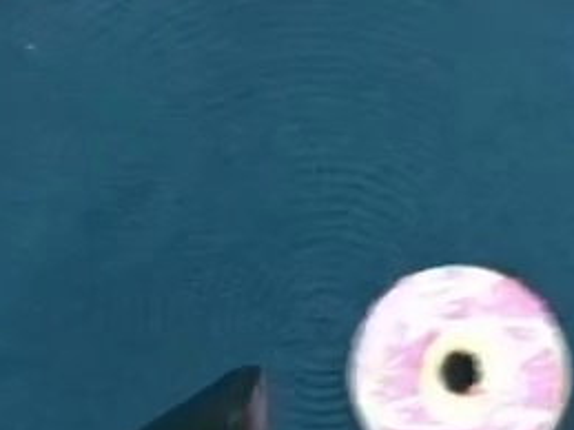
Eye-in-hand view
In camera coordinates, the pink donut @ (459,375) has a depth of 265 mm.
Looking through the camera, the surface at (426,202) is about 294 mm away.
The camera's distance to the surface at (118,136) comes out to 295 mm.
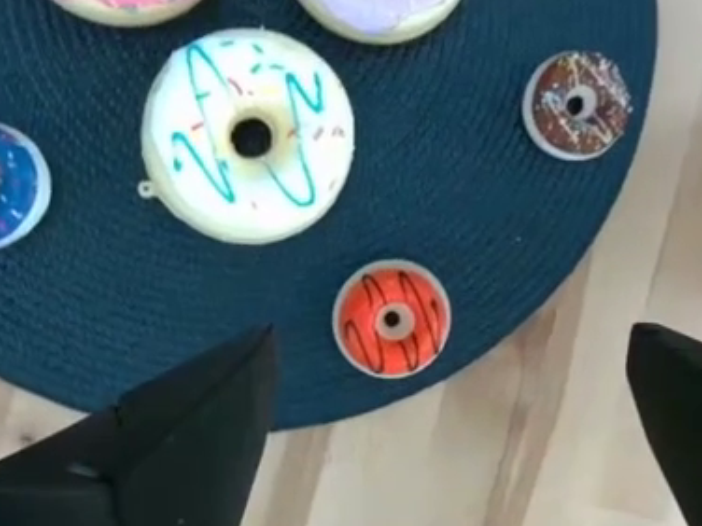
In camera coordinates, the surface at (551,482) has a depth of 286 mm.
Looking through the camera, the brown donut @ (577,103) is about 261 mm away.
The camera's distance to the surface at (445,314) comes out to 260 mm.
